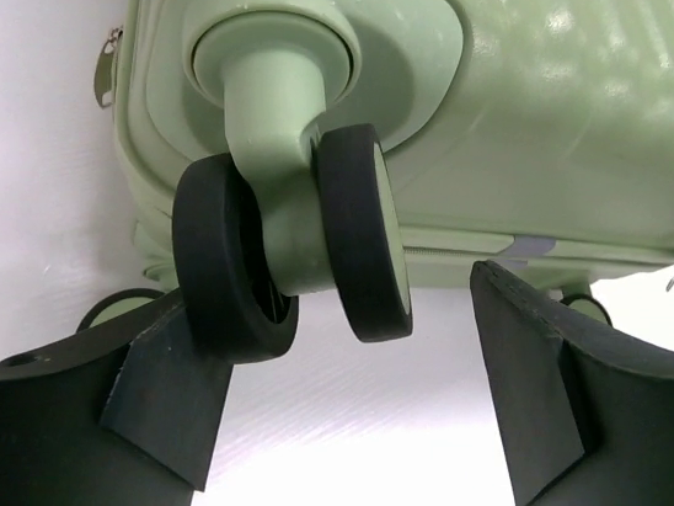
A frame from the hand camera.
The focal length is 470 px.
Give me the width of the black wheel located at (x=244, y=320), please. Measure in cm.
2.1 centimeters

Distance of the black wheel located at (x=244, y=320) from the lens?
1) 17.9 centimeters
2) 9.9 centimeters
2

